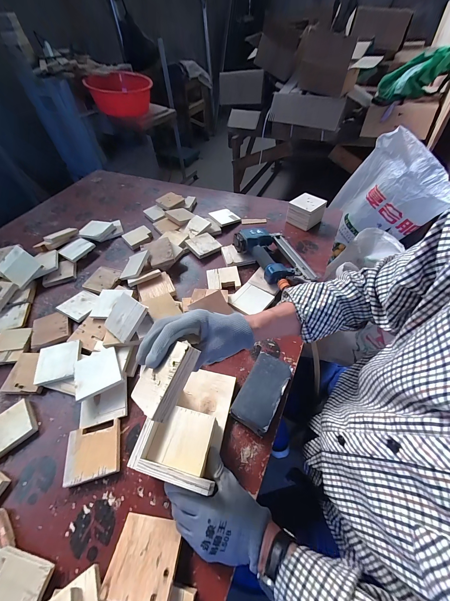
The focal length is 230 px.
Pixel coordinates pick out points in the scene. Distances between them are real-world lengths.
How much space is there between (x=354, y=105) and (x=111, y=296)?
5.885 ft

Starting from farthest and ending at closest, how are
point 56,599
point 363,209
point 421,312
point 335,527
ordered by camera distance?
point 363,209 → point 335,527 → point 56,599 → point 421,312

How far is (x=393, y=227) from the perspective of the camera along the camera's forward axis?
101.7 cm

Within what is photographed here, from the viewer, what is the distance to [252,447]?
0.42 meters

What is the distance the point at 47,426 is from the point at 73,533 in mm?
195

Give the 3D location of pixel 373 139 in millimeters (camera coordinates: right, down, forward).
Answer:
(767, -826, 1207)

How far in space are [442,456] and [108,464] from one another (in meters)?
0.47

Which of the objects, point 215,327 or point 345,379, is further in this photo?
point 345,379

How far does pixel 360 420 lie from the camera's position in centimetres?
29.8

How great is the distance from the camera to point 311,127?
4.222ft

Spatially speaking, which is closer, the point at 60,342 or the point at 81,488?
the point at 81,488

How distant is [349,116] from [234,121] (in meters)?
0.77

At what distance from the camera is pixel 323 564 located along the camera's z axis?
0.907 feet

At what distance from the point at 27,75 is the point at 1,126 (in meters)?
0.34

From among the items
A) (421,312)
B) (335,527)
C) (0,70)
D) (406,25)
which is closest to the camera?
(421,312)

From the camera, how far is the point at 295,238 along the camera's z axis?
0.78 metres

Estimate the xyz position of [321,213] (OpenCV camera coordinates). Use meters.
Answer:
(0.329, -0.294, 0.797)

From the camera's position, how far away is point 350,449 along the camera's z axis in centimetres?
29.6

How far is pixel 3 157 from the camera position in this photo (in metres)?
1.51

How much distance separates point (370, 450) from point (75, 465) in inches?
18.34

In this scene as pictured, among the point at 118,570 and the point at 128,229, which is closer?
the point at 118,570

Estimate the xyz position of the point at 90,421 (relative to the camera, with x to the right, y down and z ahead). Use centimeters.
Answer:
(-26.2, 23.7, 45.8)

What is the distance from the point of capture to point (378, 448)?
0.26 m
